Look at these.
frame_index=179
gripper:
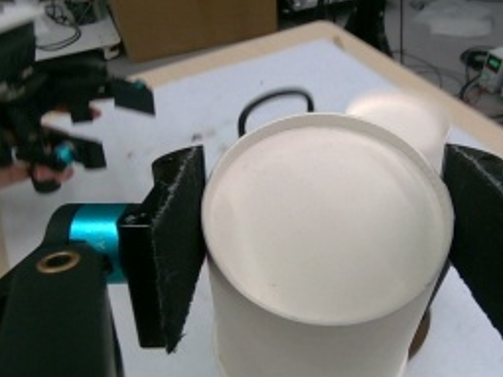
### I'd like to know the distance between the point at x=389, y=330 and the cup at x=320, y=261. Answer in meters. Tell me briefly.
About 0.020 meters.

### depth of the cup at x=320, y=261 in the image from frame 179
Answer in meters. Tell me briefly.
It's about 0.087 meters away.

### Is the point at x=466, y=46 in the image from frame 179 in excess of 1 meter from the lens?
Yes.

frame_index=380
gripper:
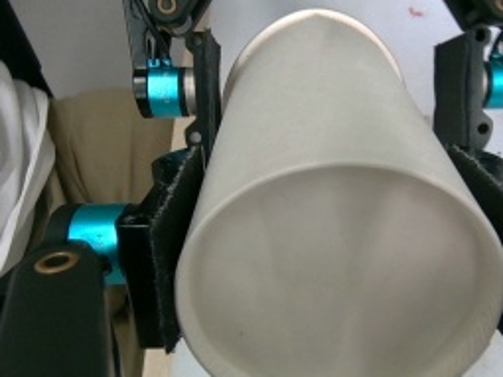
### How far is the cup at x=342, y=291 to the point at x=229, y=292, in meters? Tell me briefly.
About 0.020 meters, straight-line.

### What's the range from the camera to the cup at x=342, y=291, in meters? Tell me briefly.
It's roughly 0.074 meters from the lens.

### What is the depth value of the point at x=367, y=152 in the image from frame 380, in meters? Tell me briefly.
Somewhere near 0.065 meters.

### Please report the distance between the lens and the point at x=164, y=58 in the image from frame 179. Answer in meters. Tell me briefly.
Its depth is about 2.083 meters.

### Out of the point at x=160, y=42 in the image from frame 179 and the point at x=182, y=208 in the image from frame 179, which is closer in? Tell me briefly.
The point at x=182, y=208 in the image from frame 179 is closest.

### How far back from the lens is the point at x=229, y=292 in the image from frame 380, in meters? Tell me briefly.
Depth: 0.076 meters.

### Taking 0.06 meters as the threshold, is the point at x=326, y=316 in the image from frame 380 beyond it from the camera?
Yes.

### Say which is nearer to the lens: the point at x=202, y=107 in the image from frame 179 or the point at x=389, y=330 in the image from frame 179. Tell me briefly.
Going with the point at x=389, y=330 in the image from frame 179.

